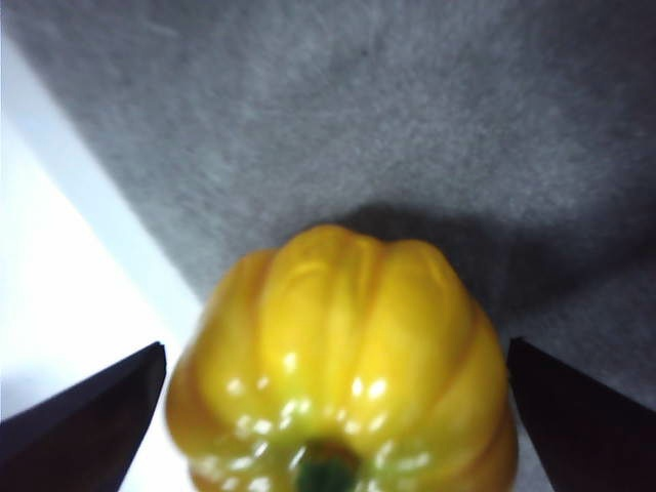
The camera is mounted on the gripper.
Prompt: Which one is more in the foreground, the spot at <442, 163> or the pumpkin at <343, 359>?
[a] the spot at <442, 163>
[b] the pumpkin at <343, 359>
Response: b

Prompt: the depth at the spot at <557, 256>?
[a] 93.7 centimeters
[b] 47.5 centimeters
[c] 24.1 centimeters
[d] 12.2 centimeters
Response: d

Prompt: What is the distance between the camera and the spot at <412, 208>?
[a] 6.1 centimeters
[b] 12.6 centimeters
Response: b

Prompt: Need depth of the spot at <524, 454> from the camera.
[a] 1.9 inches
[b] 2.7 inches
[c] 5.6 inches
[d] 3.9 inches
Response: c

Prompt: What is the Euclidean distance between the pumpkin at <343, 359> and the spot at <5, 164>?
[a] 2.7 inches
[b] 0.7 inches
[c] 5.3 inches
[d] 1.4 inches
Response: c

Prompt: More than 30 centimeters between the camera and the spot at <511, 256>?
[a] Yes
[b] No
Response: b

